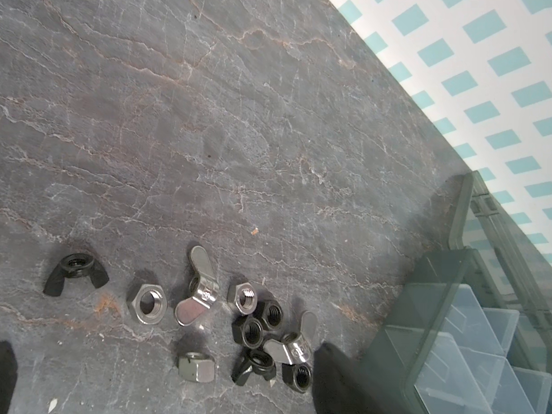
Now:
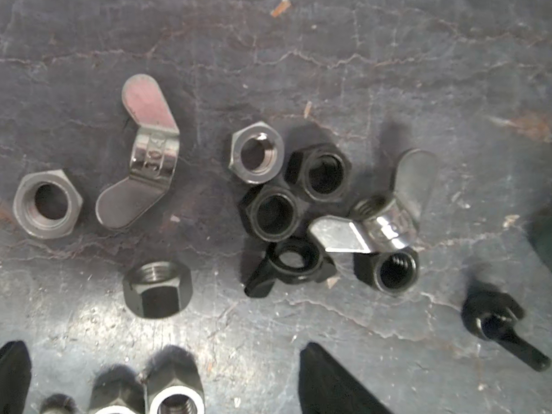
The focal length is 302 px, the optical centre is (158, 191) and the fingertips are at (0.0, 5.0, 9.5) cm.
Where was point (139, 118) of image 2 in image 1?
[198, 268]
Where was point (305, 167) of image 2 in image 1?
[266, 310]
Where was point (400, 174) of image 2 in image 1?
[302, 323]
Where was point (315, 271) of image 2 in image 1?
[269, 369]
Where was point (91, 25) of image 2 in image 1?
[179, 216]
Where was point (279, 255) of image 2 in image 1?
[252, 358]
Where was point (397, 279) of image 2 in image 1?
[303, 382]
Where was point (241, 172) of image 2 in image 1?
[239, 306]
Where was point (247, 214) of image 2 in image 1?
[240, 330]
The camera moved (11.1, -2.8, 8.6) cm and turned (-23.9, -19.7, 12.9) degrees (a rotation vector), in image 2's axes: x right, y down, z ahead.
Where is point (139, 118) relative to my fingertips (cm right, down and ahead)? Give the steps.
Match in image 1: (198, 268)
Lens distortion: small
Without the rotation = (198, 268) rotated by (23.9, 19.7, -12.9) degrees = (317, 116)
Shift in x = 317 - 139 = 178 px
Pixels from centre = 317 - 158 = 159 px
Depth = (focal length · move right - pixels from centre · move ahead) / shift = (302 · 11.1 - 159 · 8.6) / 178 = (3352.2 - 1367.4) / 178 = 1984.8 / 178 = 11.2 cm
Right of the camera ≈ -0.7 cm
Down from the camera ≈ -2.5 cm
Offset = (right, down, depth) - fingertips = (-0.7, -2.5, 11.2) - (0.0, 5.0, 9.5) = (-0.7, -7.5, 1.7) cm
If I closed now, would that point be between the fingertips? no
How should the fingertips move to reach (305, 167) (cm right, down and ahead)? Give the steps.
Match in image 1: (266, 310)
Lens distortion: small
Without the rotation = (266, 310) rotated by (23.9, 19.7, -12.9) degrees = (409, 145)
Shift in x = 409 - 305 = 104 px
Pixels from centre = 409 - 158 = 251 px
Depth = (focal length · move right - pixels from centre · move ahead) / shift = (302 · 11.1 - 251 · 8.6) / 104 = (3352.2 - 2158.6) / 104 = 1193.6 / 104 = 11.5 cm
Right of the camera = (x - centre x) · depth / focal length = (305 - 158) · 11.5 / 302 = 5.6 cm
Down from the camera = (y - centre y) · depth / focal length = (167 - 191) · 11.5 / 302 = -0.9 cm
Offset = (right, down, depth) - fingertips = (5.6, -0.9, 11.5) - (0.0, 5.0, 9.5) = (5.6, -5.9, 2.0) cm
If I closed now, would that point be between the fingertips? no
